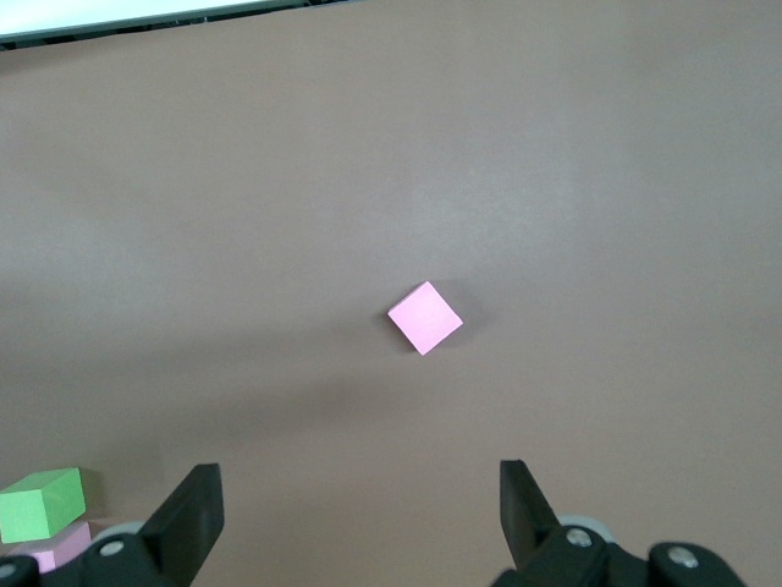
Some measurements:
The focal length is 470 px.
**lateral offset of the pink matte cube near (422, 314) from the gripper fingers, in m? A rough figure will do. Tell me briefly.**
0.05m to the right to line up with the pink matte cube near (422, 314).

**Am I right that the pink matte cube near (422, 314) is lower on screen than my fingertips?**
Nope.

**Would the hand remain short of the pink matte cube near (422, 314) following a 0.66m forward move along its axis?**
Nope

